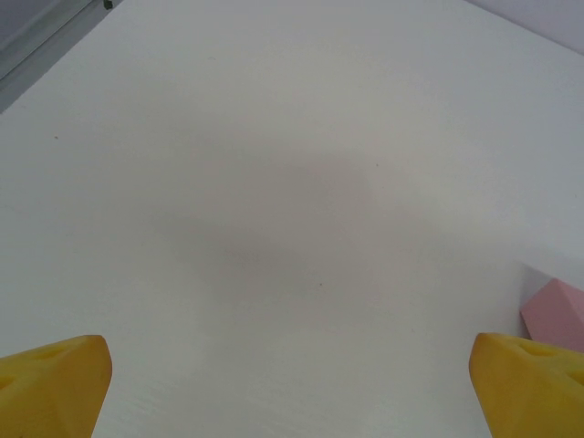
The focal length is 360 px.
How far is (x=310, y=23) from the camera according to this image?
39.5 centimetres

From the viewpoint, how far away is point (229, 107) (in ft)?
1.068

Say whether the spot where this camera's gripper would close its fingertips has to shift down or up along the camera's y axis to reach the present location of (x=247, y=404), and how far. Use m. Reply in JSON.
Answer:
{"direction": "down", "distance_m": 0.084}

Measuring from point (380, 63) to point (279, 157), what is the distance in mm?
176

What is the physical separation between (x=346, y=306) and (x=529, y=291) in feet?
0.545

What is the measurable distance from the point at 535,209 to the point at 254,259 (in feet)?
0.906

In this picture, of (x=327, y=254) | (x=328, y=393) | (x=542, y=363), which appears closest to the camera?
(x=542, y=363)

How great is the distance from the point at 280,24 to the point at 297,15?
2.6 cm

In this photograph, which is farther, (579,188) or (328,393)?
(579,188)

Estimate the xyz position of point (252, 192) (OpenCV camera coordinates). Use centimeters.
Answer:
(-3.0, -2.2, 29.3)

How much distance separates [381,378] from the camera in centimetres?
25.1

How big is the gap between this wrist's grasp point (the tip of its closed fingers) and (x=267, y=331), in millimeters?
163

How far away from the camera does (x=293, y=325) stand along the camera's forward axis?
25.4 cm

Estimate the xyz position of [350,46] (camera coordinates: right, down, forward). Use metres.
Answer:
(0.068, -0.190, 0.391)

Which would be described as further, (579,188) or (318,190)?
(579,188)

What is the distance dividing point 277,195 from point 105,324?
0.155 metres

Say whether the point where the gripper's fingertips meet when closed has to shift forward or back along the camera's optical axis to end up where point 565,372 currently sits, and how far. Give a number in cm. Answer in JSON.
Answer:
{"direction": "back", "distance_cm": 2.4}

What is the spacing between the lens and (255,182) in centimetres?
29.8

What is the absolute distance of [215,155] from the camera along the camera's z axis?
0.989 feet

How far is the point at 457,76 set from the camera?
40.3 centimetres

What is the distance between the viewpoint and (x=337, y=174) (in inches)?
12.44

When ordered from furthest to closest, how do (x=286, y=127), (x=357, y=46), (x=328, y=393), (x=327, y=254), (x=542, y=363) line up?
(x=357, y=46) > (x=286, y=127) > (x=327, y=254) > (x=328, y=393) > (x=542, y=363)

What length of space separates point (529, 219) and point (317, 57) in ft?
0.866

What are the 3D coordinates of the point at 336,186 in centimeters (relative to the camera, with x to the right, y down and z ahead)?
(4.1, -2.8, 31.1)

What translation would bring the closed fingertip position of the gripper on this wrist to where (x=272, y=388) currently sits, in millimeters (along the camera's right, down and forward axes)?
(-13, 77, 141)

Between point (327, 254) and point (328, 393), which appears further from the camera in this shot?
point (327, 254)

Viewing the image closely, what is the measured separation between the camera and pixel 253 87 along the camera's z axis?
341 millimetres
